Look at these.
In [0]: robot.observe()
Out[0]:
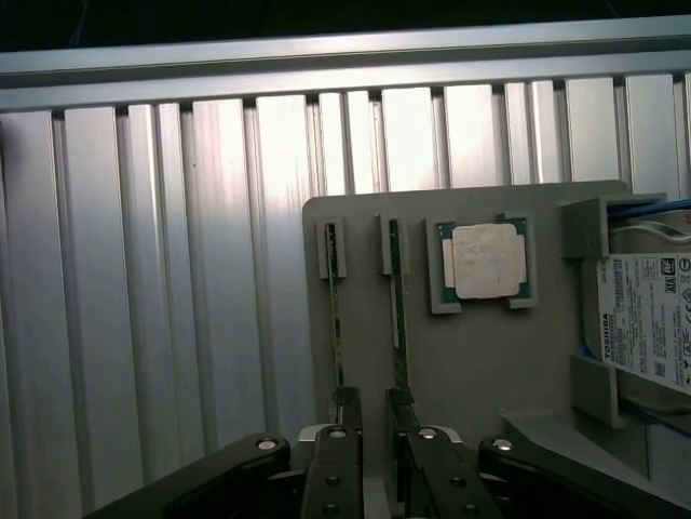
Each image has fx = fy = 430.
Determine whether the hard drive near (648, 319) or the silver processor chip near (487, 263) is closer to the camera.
The hard drive
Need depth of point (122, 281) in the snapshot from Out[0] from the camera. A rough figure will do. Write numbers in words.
Twenty-six centimetres
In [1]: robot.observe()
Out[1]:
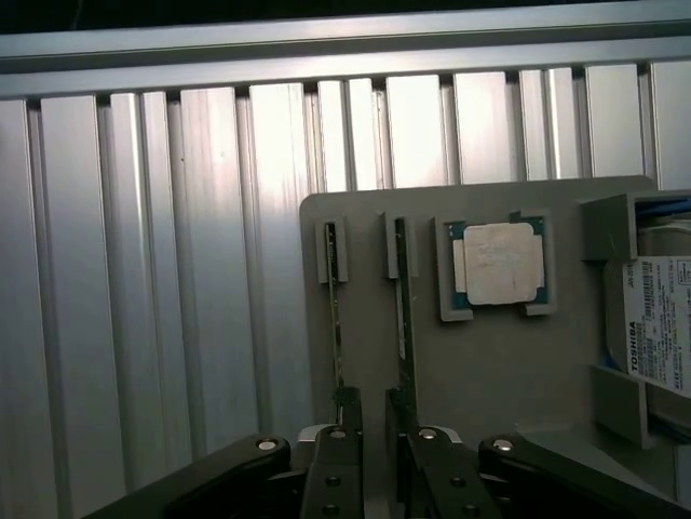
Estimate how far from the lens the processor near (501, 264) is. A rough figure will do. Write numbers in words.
Twenty-three centimetres
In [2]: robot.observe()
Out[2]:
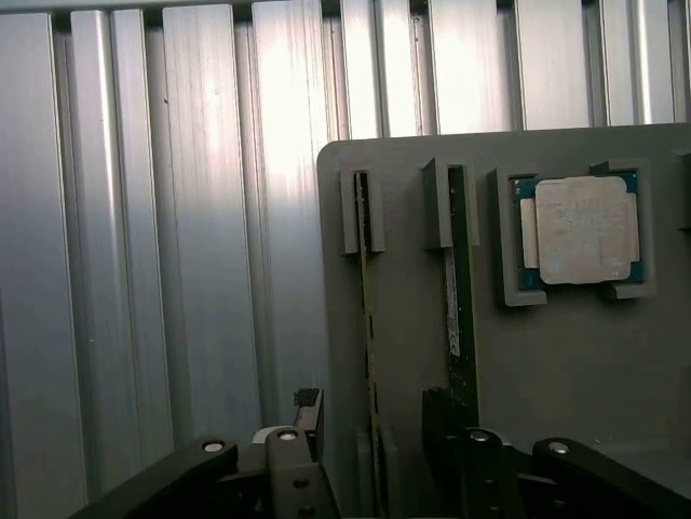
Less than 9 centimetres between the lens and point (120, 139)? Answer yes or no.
No
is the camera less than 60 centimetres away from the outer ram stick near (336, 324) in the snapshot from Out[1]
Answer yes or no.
Yes
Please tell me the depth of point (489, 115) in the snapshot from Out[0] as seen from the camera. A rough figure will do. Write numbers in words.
Twenty-seven centimetres
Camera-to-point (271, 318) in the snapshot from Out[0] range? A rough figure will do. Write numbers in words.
Twenty-seven centimetres
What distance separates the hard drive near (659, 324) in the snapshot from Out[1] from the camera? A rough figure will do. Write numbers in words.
Twenty centimetres
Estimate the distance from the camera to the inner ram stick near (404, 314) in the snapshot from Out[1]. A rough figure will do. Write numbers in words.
Twenty-two centimetres
